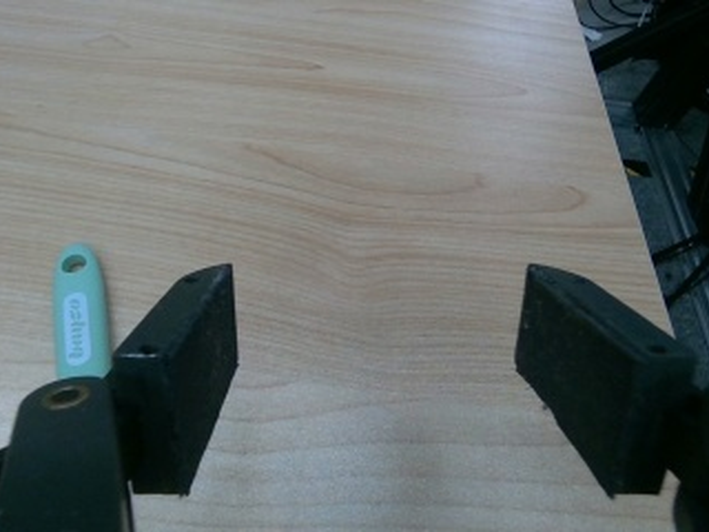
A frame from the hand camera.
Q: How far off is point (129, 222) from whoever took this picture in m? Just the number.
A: 0.17
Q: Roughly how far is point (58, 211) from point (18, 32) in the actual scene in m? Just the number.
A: 0.12
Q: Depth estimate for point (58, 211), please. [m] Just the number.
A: 0.17
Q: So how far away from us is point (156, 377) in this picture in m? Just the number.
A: 0.07
